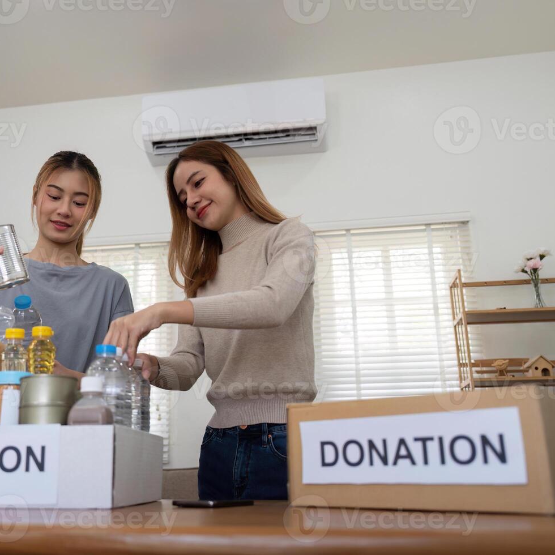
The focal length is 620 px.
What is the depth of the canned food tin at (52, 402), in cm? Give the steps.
Edge pixels: (20, 396), (78, 396)
Real size ≈ 6.6 cm
Size in the image = 78 - 20 = 58 px
Distance from the camera = focal length × real size / size in the image = 620 × 6.6 / 58 = 70.6 cm
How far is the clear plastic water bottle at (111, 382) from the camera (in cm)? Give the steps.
Edge pixels: (95, 353), (132, 420)
Real size ≈ 10.2 cm
Size in the image = √((132 - 95)² + (420 - 353)²) = 77 px
Distance from the camera = focal length × real size / size in the image = 620 × 10.2 / 77 = 82.1 cm
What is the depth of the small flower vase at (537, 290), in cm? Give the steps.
Edge pixels: (534, 272), (540, 307)
Real size ≈ 15.3 cm
Size in the image = √((540 - 534)² + (307 - 272)²) = 36 px
Distance from the camera = focal length × real size / size in the image = 620 × 15.3 / 36 = 263.5 cm
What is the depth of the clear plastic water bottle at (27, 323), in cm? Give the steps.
Edge pixels: (20, 294), (25, 346)
Real size ≈ 8.9 cm
Size in the image = √((25 - 20)² + (346 - 294)²) = 52 px
Distance from the camera = focal length × real size / size in the image = 620 × 8.9 / 52 = 106.1 cm
